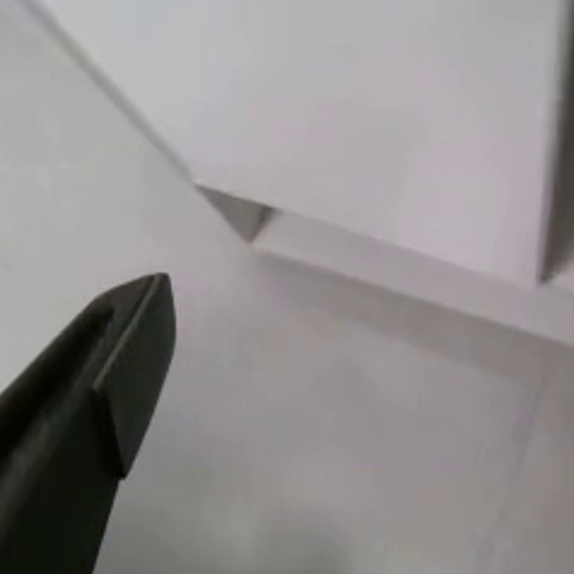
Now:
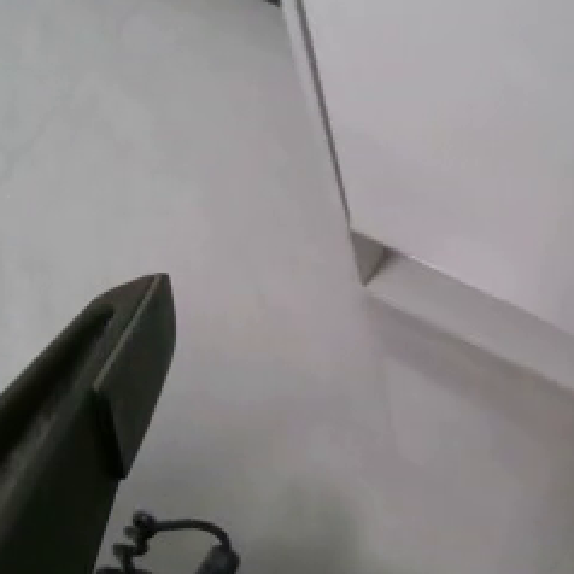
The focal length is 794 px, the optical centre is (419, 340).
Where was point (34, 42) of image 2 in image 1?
out of view
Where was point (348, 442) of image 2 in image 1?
[262, 420]
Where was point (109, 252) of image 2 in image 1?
out of view
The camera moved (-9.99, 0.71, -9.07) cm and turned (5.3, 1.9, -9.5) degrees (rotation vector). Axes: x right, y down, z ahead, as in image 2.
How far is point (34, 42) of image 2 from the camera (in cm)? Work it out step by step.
Match in image 1: out of view, so can't triangulate
Depth ≈ 91.5 cm
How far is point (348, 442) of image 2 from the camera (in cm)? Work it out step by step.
Match in image 1: (262, 420)
Lens distortion: small
Without the rotation = (262, 420) rotated by (-5.3, -1.9, 9.5) degrees = (215, 466)
Disparity in x = 215 - 348 = -133 px
Pixels from centre = 215 - 419 = -204 px
Depth = (focal length * move right - pixels from centre * move ahead) / disparity = (794 * (-9.99) - (-204) * (-9.07)) / (-133) = (-7932.06 - 1850.28) / (-133) = -9782.34 / (-133) = 73.6 cm
